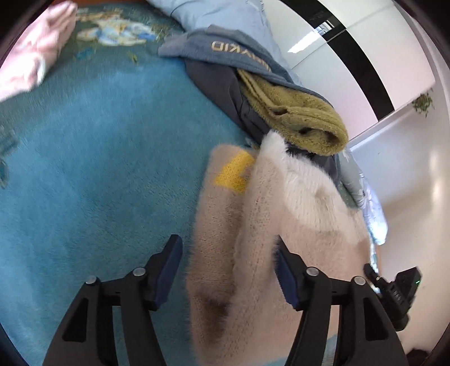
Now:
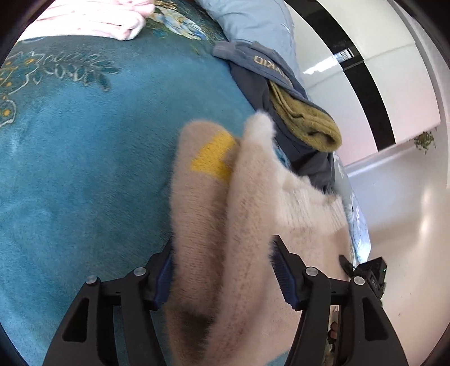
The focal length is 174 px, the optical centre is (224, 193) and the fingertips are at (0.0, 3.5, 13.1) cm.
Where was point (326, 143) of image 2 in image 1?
[327, 142]
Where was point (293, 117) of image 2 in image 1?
[275, 113]
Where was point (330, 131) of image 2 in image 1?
[330, 127]
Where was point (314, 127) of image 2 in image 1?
[306, 124]
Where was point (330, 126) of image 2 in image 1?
[329, 118]
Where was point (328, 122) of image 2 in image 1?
[326, 113]
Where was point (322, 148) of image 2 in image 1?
[322, 150]
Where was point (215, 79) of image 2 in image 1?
[160, 88]
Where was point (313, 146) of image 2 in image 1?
[308, 149]
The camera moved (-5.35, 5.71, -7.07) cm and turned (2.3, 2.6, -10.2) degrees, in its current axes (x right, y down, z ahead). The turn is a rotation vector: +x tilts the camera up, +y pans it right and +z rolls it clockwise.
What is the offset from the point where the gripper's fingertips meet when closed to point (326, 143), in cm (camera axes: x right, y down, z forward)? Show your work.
Match in image 1: (327, 142)
Lens distortion: too large to triangulate
Depth: about 25.9 cm
Right of the camera: about 18.2 cm
Down from the camera: about -8.9 cm
From the fingertips = (right, down, depth) - fingertips = (18.2, -8.9, 25.9) - (0.0, 3.5, 13.1) = (18.2, -12.4, 12.8) cm
Would the fingertips close on that exact spot? no
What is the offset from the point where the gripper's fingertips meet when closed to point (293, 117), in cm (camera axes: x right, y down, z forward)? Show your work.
Match in image 1: (275, 113)
Lens distortion: too large to triangulate
Depth: about 27.5 cm
Right of the camera: about 12.5 cm
Down from the camera: about -13.8 cm
From the fingertips = (right, down, depth) - fingertips = (12.5, -13.8, 27.5) - (0.0, 3.5, 13.1) = (12.5, -17.3, 14.4) cm
Would the fingertips close on that exact spot? no
